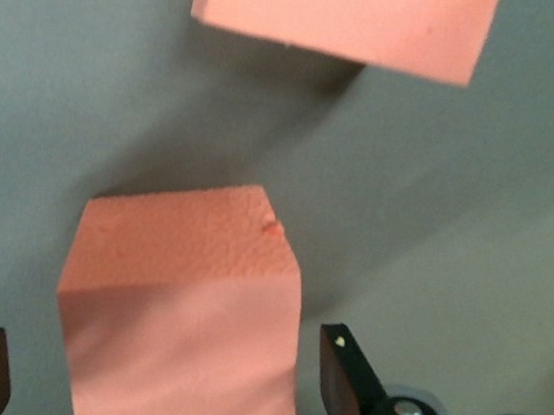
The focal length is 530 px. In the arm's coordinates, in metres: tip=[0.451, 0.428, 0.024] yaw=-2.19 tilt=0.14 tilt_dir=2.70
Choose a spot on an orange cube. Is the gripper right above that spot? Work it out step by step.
Orange cube: at (176, 325)
Where the gripper would land: (165, 333)
Offset right in the picture ≈ 0.005 m
Offset up in the picture ≈ 0.023 m
Picture right, in the arm's axes = (cos(yaw), sin(yaw)) = (cos(-2.19), sin(-2.19)) = (-0.580, -0.814)
Picture up, in the arm's axes = (-sin(yaw), cos(yaw)) = (0.814, -0.580)
Move = offset right · picture right + offset up · picture up = 0.005 · (-0.580, -0.814) + 0.023 · (0.814, -0.580) = (0.016, -0.017) m
Goal = tip + move = (0.451, 0.428) + (0.016, -0.017) = (0.467, 0.411) m
Length of the move = √(0.016² + (-0.017)²) = 0.023 m
Lined up (within 0.02 m)? 0.023 ≥ 0.02, so no
